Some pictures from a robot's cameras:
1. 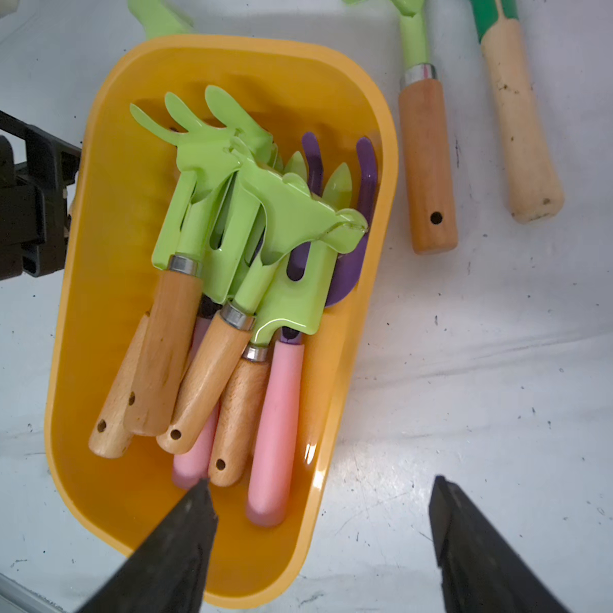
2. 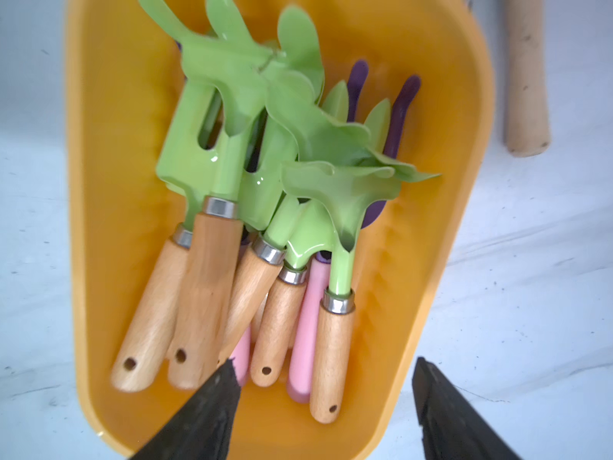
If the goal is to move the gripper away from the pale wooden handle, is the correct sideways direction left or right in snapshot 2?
left
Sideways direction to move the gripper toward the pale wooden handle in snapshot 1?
right
